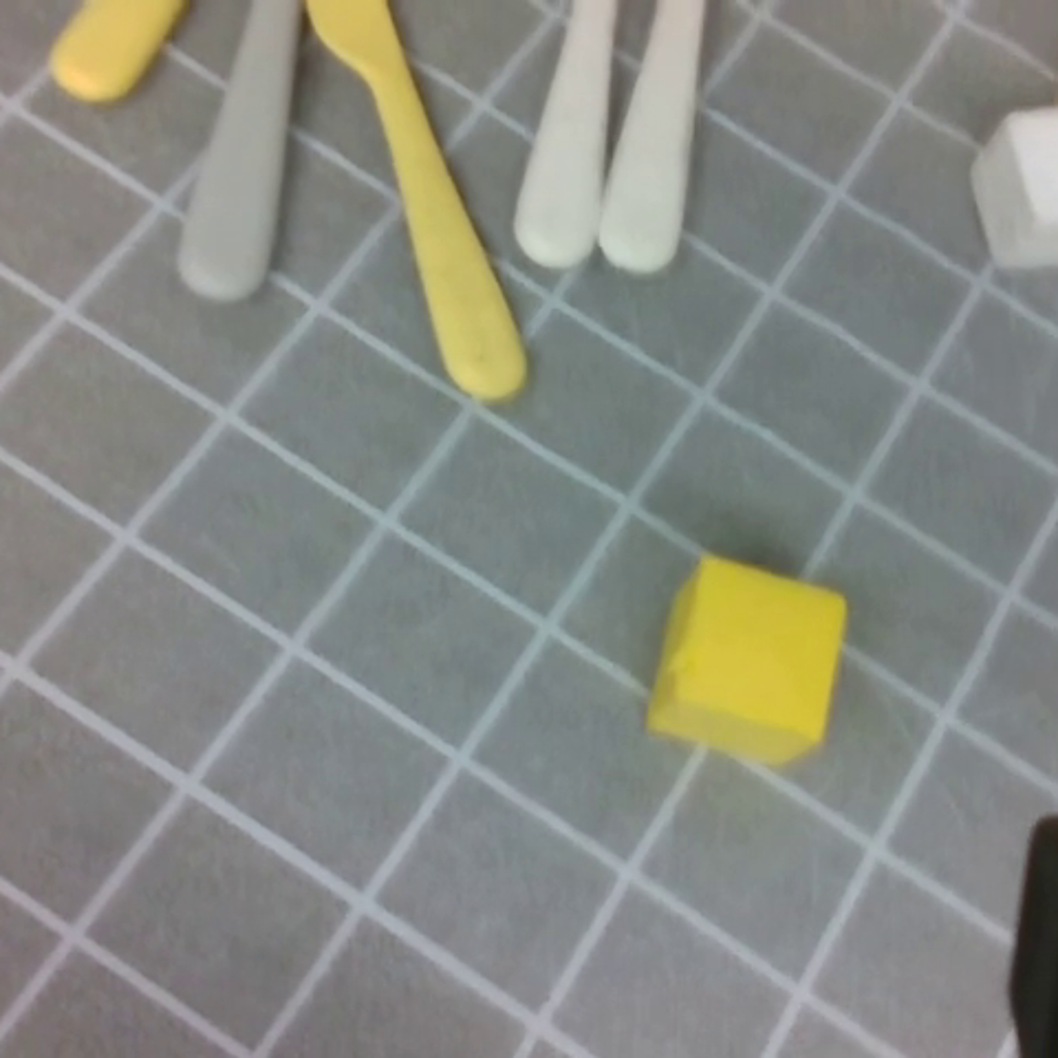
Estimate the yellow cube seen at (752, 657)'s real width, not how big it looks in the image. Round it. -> Approximately 4 centimeters.
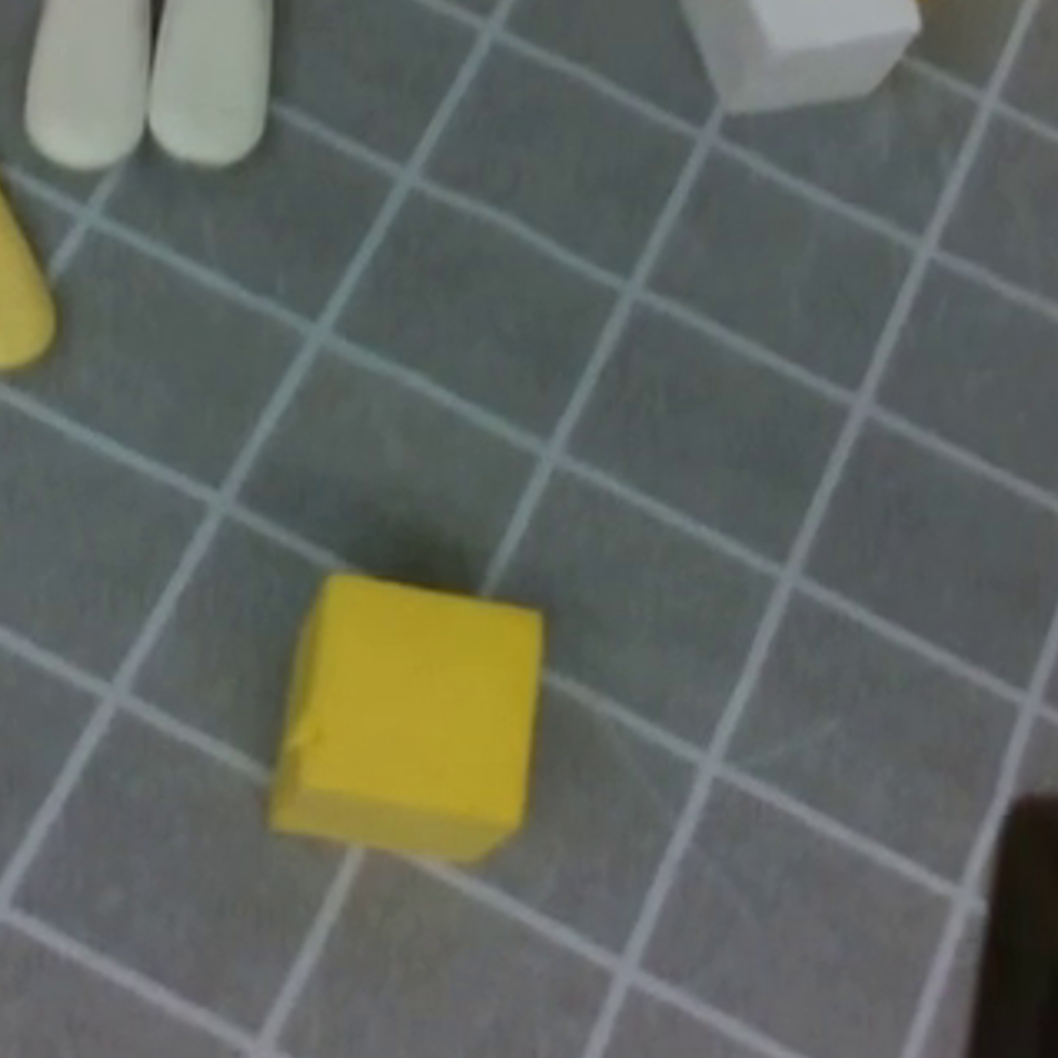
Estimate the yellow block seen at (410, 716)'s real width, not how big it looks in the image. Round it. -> Approximately 4 centimeters.
